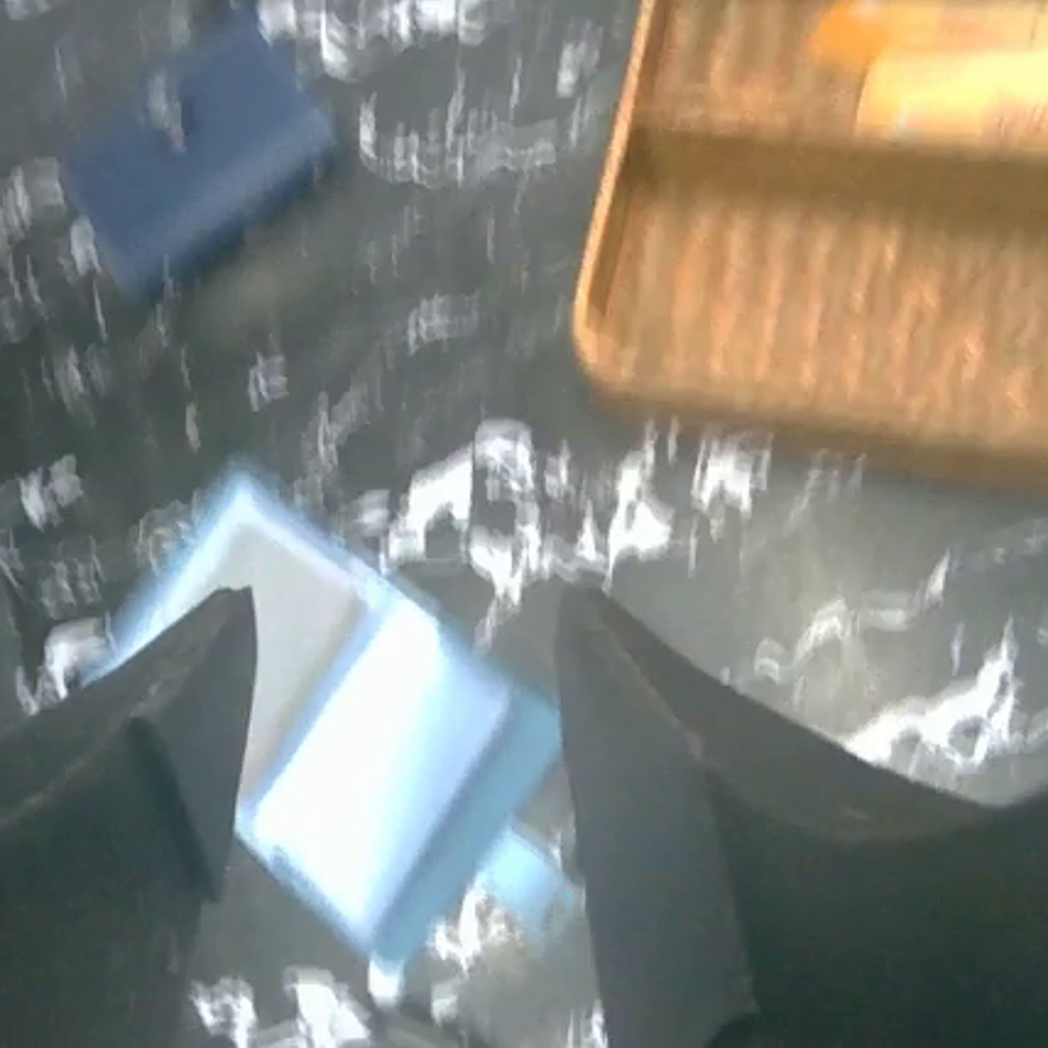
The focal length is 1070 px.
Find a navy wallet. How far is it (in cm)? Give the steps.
Pixel: (211, 153)
Opposite edges: (94, 230), (300, 80)
Size in pixels = sqrt((300 - 94)**2 + (230 - 80)**2) = 255 px
Physical size ~ 10.1 cm
Depth = focal length * physical size / size in pixels = 1070 * 10.1 / 255 = 42.4 cm
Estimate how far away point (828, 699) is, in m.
0.336
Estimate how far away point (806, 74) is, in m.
0.373
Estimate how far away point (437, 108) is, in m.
0.414
